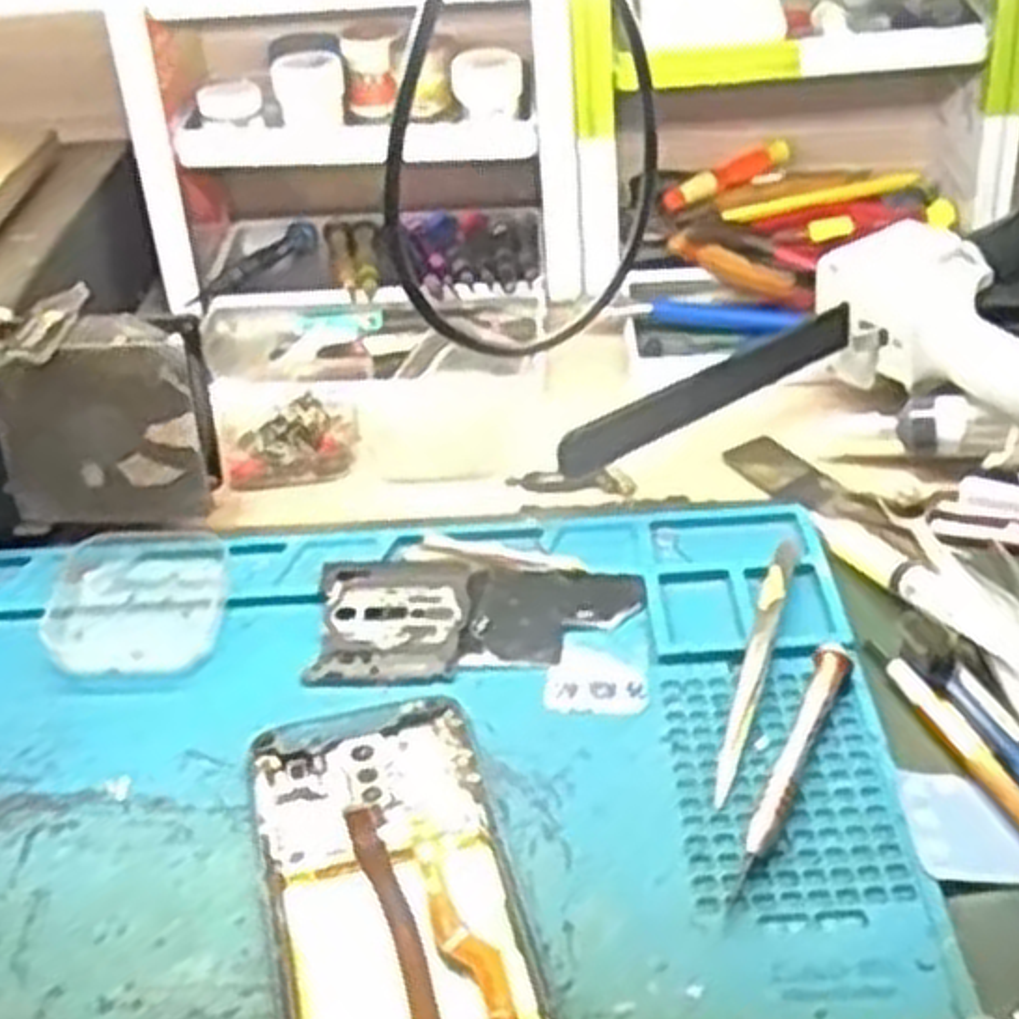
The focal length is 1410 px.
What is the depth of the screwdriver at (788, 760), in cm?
44.4
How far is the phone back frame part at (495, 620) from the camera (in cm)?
52.8
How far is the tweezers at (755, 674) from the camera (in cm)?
48.9
